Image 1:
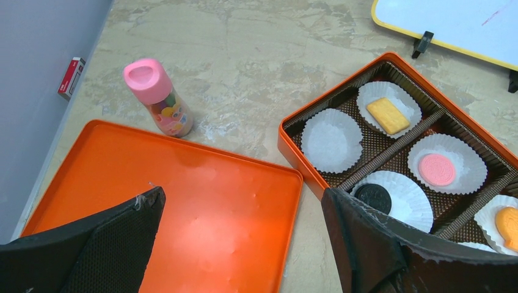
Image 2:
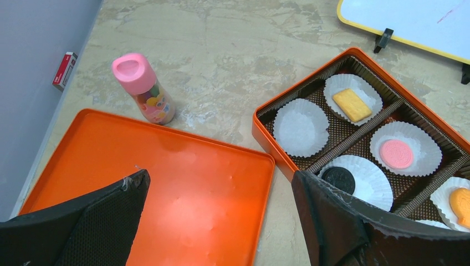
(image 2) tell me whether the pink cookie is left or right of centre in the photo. Right.
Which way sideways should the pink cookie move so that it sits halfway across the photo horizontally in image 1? Left.
